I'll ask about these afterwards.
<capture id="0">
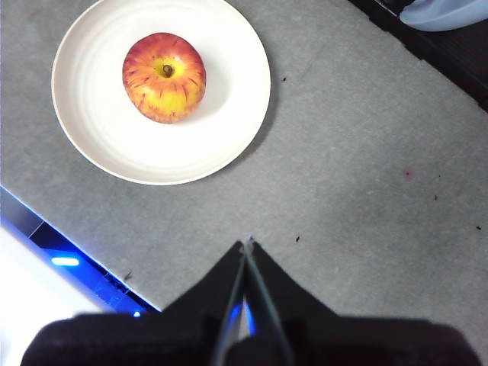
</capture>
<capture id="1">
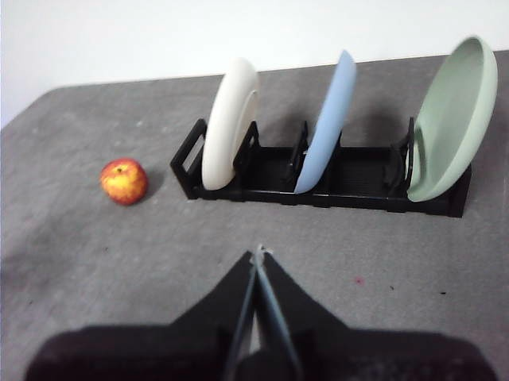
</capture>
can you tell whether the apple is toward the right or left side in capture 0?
left
